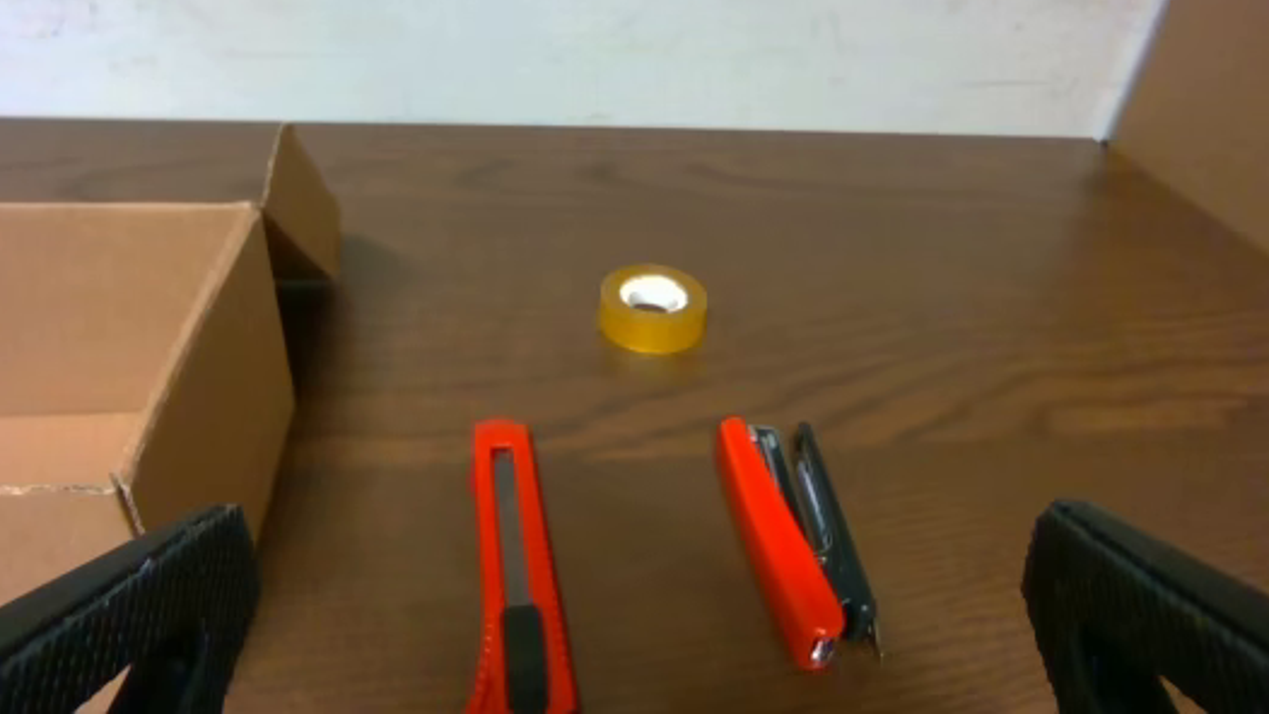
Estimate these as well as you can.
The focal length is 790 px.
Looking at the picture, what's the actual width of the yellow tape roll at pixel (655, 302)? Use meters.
My estimate is 0.054 m.
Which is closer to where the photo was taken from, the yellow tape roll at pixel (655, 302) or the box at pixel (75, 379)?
It's the box.
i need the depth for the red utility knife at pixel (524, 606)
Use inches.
About 10.2 in.
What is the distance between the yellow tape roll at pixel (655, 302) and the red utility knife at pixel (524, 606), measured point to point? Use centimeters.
Around 19.0 cm, point to point.
